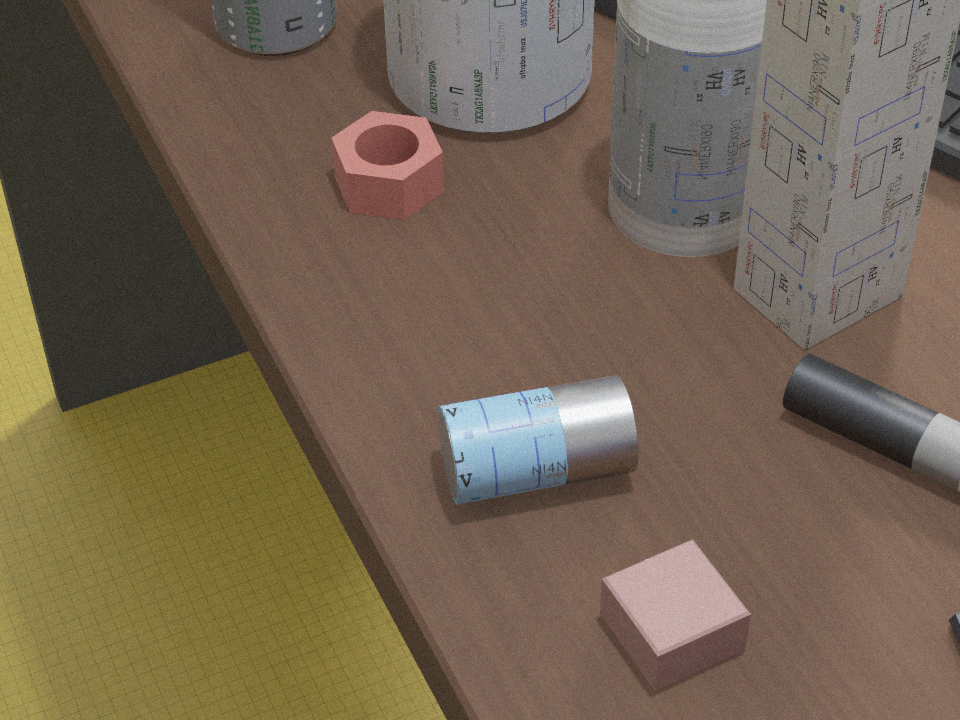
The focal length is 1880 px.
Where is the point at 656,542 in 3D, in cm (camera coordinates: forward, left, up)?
(61.6, -5.8, -6.0)

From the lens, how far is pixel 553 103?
0.76 m

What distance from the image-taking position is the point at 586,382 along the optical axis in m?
0.62

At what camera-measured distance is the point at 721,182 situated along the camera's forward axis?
0.69 meters

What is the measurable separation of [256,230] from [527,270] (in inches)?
4.20

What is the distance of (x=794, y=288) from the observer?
663 mm

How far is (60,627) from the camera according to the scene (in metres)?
1.39

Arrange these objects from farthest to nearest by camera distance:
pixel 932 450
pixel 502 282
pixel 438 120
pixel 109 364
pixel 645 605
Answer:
pixel 109 364 → pixel 438 120 → pixel 502 282 → pixel 932 450 → pixel 645 605

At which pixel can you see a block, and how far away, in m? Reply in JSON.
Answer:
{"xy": [674, 614], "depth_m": 0.571}

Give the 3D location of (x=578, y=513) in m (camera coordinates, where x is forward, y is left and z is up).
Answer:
(0.625, -0.033, -0.051)

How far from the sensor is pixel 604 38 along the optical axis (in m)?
0.81

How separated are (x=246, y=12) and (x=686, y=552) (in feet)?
1.07

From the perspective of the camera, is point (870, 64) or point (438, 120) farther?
point (438, 120)

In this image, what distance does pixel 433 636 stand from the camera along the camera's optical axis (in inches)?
23.26

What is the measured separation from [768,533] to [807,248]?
0.10 m

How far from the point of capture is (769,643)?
0.59 meters

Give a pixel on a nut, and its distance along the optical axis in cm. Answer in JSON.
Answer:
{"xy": [403, 161], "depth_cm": 74.9}

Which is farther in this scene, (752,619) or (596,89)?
(596,89)

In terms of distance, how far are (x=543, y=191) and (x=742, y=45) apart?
122 millimetres
